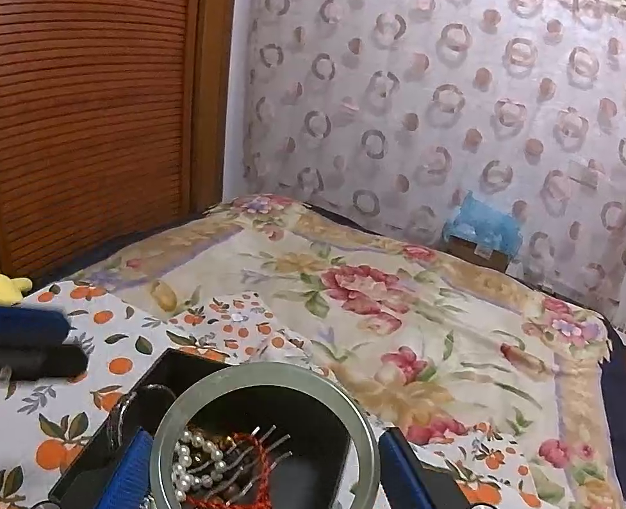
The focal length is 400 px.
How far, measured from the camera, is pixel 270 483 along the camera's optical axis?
0.696 feet

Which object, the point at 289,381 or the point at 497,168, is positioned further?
the point at 497,168

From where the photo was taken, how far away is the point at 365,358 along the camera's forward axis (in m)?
0.774

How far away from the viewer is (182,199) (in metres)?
1.324

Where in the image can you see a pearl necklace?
(197,467)

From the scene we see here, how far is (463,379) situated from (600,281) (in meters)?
1.402

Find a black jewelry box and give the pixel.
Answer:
[319, 480]

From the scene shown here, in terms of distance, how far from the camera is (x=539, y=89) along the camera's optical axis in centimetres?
153.5

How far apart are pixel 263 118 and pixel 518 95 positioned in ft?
4.482

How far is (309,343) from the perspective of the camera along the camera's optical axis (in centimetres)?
78.8

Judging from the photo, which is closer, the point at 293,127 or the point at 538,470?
the point at 538,470

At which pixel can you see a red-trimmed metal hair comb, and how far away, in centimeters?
(248,474), 20.0 centimeters

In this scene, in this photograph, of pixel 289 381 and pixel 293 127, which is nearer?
pixel 289 381

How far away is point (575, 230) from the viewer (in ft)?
5.308

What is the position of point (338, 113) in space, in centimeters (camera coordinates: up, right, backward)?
(74.5, 14.7, -199.1)

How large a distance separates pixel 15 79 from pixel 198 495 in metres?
0.925

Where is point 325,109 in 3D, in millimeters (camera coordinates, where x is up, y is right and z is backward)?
(778, 79, -2010)

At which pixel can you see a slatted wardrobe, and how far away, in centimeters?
[75, 70], 78.6 centimeters

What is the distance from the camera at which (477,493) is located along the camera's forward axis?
0.711 ft

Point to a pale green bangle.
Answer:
(165,480)

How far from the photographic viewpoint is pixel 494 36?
153.7 centimetres

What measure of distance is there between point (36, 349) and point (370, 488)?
0.427 ft
